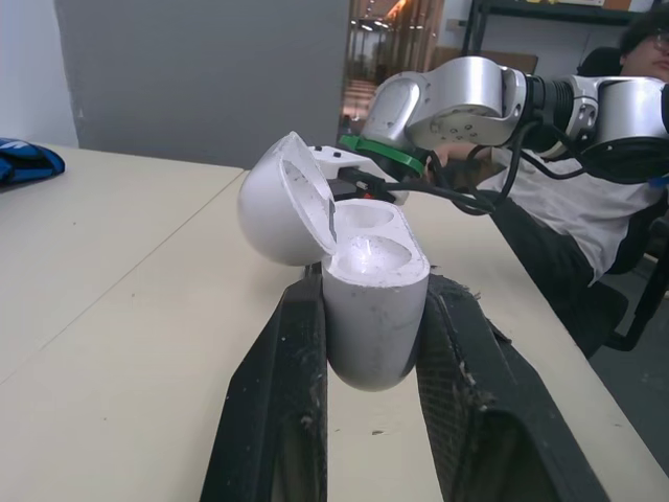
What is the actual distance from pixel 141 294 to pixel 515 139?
31.7 cm

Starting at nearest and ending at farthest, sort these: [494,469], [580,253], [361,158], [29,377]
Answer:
[494,469] < [29,377] < [361,158] < [580,253]

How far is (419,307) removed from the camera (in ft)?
0.251

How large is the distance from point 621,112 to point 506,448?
0.331m

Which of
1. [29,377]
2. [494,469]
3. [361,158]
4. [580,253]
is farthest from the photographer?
[580,253]

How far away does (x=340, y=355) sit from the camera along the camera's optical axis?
0.264ft

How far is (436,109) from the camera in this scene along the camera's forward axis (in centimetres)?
32.2

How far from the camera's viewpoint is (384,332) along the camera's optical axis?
0.247 ft

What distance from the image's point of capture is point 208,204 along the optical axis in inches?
18.91

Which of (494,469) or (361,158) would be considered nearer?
(494,469)

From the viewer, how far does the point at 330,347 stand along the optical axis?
0.082m

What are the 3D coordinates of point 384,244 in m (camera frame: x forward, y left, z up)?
(0.085, -0.010, 0.001)

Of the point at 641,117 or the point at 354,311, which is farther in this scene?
the point at 641,117

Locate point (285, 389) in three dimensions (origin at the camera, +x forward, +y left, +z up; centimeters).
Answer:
(6.1, 0.7, -2.0)

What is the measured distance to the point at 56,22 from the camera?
0.702 metres

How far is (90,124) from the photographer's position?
775 mm

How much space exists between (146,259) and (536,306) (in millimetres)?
336

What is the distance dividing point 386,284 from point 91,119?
877 mm

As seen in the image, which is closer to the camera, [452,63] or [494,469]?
[494,469]

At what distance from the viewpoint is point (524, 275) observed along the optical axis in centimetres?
35.1

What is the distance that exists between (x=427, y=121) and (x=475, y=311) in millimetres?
284

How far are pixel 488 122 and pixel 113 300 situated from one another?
31.5 centimetres

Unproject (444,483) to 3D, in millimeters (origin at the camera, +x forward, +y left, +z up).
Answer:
(71, -19, -40)
